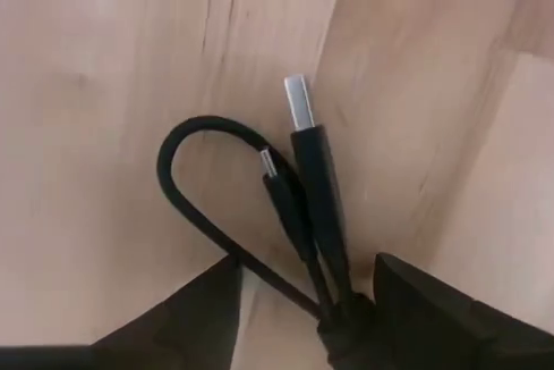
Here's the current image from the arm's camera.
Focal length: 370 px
Query: What's the lateral misalignment of the smaller plug at <270, 165> relative to the jaws? Give it in mm. Digits only. Positive means right.
Result: -12
Query: To point my fingers straight at the smaller plug at <270, 165>, up or down in my image?
Result: up
